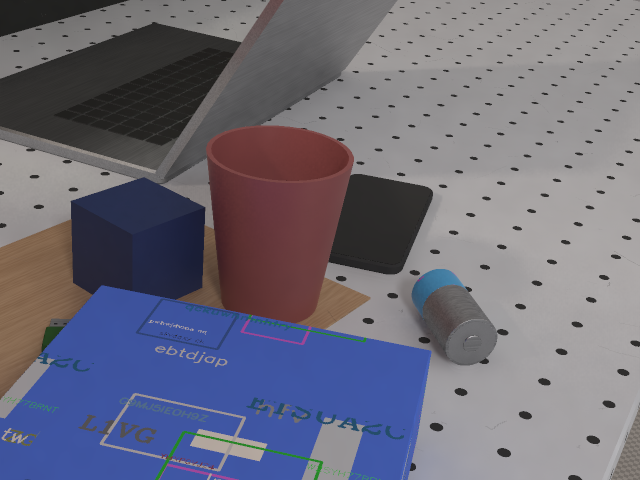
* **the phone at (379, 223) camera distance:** 0.738 m.
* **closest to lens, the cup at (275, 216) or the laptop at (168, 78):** The cup.
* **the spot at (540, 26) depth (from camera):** 1.341 m.
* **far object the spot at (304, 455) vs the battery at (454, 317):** The battery at (454, 317).
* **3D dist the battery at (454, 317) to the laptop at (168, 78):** 0.495 m.
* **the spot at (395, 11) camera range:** 1.344 m.
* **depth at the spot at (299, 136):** 0.629 m.
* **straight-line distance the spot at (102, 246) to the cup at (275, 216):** 0.114 m.
